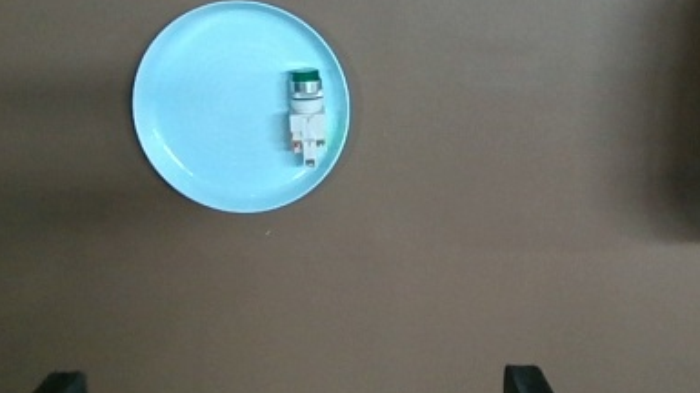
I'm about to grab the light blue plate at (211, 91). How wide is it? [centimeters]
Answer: 18 centimeters
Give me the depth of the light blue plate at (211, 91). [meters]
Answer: 0.61 meters
